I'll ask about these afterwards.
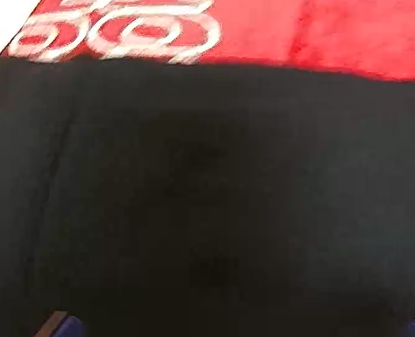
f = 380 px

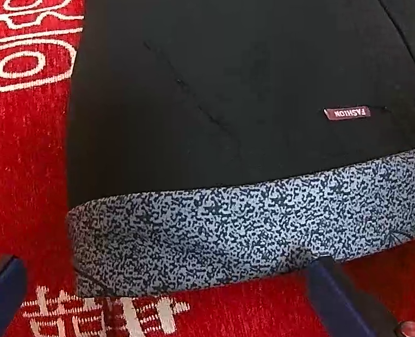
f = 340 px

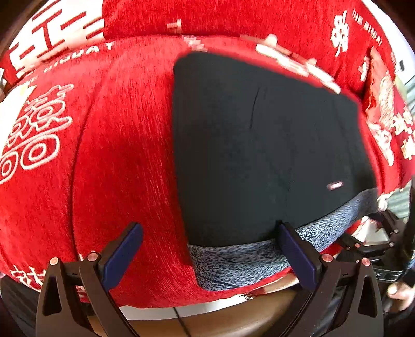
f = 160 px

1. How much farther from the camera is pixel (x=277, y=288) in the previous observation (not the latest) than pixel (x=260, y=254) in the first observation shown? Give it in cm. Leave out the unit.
3.9
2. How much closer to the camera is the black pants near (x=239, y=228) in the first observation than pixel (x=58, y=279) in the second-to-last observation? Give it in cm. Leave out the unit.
2.7
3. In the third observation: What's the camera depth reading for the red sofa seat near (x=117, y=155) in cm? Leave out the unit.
14.9
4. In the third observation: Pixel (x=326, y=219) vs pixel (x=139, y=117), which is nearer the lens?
pixel (x=326, y=219)
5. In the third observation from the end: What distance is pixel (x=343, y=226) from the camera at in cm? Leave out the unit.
14.1
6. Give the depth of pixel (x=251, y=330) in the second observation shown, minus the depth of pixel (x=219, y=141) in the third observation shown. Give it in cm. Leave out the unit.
6.9
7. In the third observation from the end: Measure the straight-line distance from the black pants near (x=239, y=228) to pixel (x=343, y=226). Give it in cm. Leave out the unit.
4.0
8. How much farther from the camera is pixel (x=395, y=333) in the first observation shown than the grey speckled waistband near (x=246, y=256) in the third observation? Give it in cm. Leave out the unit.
2.2
